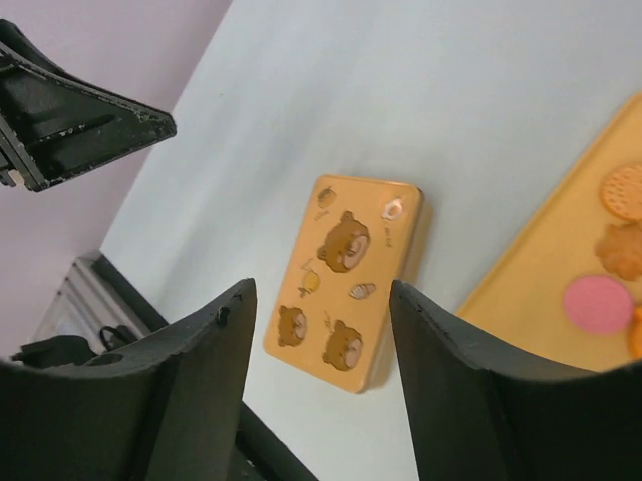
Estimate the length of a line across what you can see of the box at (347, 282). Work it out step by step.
Actual span: about 18.5 cm
Opposite edges: (317, 376), (380, 182)
Apparent span = sqrt((380 - 317)^2 + (376 - 182)^2) = 204 px
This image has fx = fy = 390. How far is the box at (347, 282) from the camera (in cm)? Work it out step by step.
Distance from the camera = focal length * actual span / apparent span = 390 * 18.5 / 204 = 35.4 cm
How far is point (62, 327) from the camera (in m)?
0.677
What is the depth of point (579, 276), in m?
0.307
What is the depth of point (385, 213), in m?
0.351
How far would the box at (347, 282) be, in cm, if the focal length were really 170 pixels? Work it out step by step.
Distance from the camera = focal length * actual span / apparent span = 170 * 18.5 / 204 = 15.4 cm
